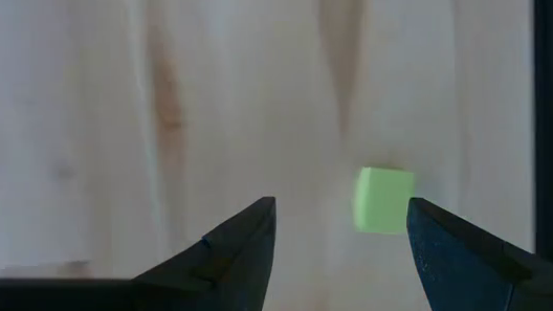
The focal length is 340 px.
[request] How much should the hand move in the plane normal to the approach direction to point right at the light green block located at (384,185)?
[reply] To center the light green block located at (384,185) on the tool axis, the gripper moves 1.1 inches right and 1.1 inches down.
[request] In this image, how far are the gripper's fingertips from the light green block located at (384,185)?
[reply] The fingertips are 3.5 inches from the light green block located at (384,185).
